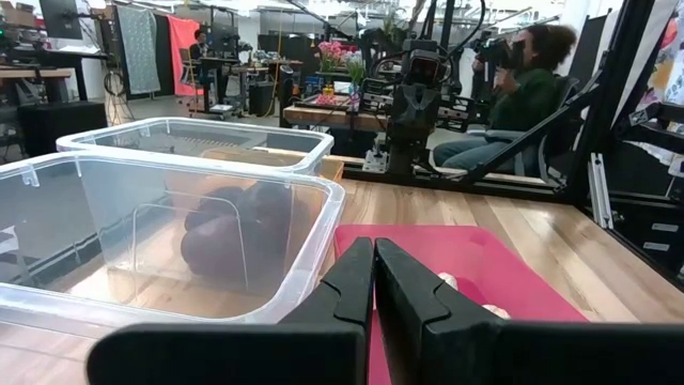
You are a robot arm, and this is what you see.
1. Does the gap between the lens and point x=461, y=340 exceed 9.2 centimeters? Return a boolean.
False
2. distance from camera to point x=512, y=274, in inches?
~13.8 inches.
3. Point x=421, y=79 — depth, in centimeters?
~57.2 centimeters.
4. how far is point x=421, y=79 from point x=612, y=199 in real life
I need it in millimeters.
~516 millimeters.
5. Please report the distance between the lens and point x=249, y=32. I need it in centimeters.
~469.3 centimeters.
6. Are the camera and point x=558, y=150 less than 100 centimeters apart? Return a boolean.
True
